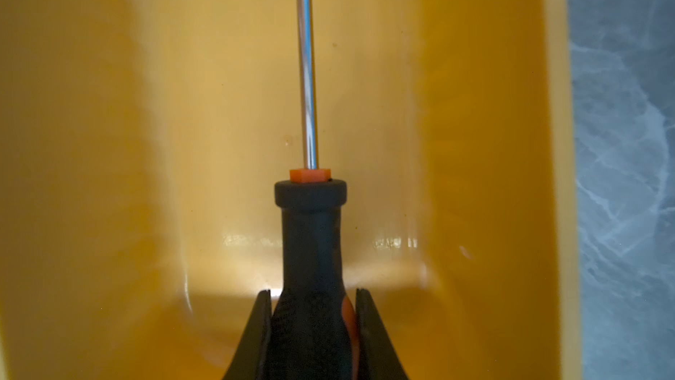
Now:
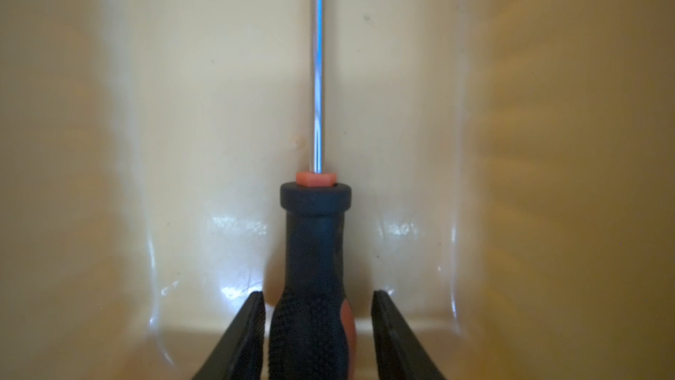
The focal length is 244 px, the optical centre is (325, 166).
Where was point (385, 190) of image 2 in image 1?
[358, 174]
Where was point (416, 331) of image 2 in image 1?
[392, 288]
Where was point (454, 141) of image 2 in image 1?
[409, 133]
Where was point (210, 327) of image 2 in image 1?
[226, 293]
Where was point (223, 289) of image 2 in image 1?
[237, 261]
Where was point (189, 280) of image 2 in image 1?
[209, 255]
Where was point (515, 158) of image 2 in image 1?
[447, 140]
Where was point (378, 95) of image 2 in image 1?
[348, 102]
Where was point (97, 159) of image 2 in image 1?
[141, 162]
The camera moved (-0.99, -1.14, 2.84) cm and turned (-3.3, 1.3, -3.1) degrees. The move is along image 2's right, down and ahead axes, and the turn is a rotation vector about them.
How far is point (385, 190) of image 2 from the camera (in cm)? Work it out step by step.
Same point in image 1: (358, 174)
Lens distortion: small
Corrected for the turn = (358, 174) rotated by (3.3, -1.3, 3.1) degrees = (352, 162)
Parallax in x = 352 - 385 = -33 px
Pixels from centre = 352 - 325 = 27 px
Depth = (focal length * move right - pixels from centre * move ahead) / parallax = (244 * (-0.99) - 27 * 2.84) / (-33) = (-241.56 - 76.68) / (-33) = -318.24 / (-33) = 9.6 cm
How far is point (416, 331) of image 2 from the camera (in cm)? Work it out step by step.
Same point in image 1: (392, 288)
Lens distortion: small, but non-square pixels can throw off triangulation
Depth ~ 10.4 cm
